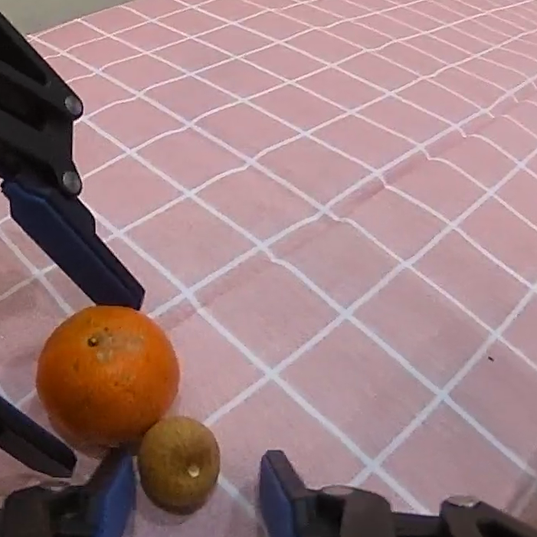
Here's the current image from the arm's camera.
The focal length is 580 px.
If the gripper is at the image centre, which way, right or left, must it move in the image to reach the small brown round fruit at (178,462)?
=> Left.
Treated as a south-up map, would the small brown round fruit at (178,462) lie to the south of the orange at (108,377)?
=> No.
